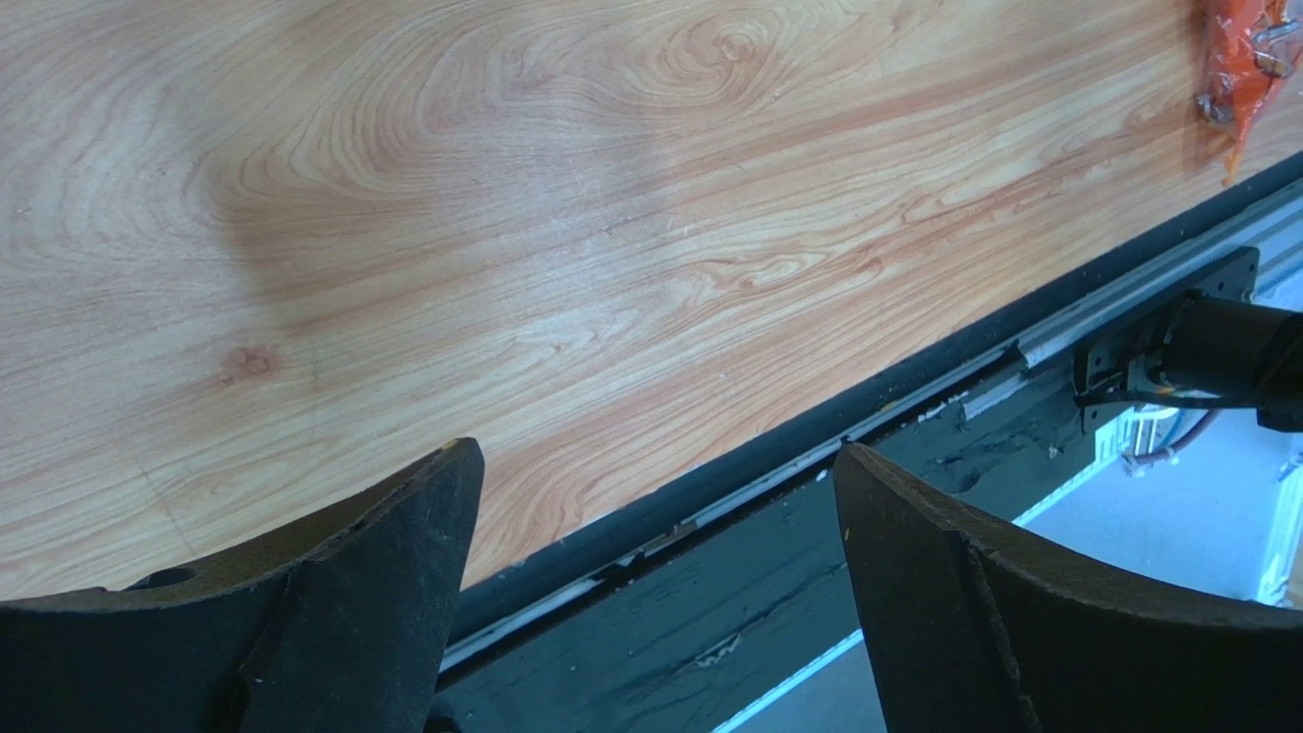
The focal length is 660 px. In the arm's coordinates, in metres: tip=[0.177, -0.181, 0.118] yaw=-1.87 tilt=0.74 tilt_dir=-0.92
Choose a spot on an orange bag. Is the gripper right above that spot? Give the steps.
Orange bag: at (1242, 72)
Spot straight below the gripper: (517, 344)
Gap right in the image ≈ 0.424 m
Gap up in the image ≈ 0.121 m
Image right, in the arm's axes = (cos(yaw), sin(yaw)) = (cos(-1.87), sin(-1.87)) = (-0.295, -0.956)
Image up, in the arm's axes = (-sin(yaw), cos(yaw)) = (0.956, -0.295)
Move = gap right × image right + gap up × image up = 0.424 × (-0.295, -0.956) + 0.121 × (0.956, -0.295) = (-0.009, -0.441) m
New position = tip + move = (0.177, -0.181) + (-0.009, -0.441) = (0.168, -0.622) m
Length of the move = √((-0.009)² + (-0.441)²) = 0.441 m
Lined up (within 0.02 m)? 0.441 ≥ 0.02, so no
